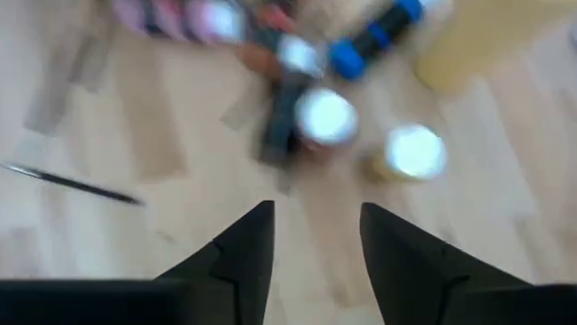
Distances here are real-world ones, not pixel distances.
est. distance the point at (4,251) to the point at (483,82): 442 millimeters.
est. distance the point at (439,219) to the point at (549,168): 97 millimeters.
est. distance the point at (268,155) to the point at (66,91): 208 millimeters.
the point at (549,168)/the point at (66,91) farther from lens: The point at (66,91).
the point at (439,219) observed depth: 264 millimeters.
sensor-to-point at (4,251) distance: 291 millimeters.
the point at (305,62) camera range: 259 millimeters.
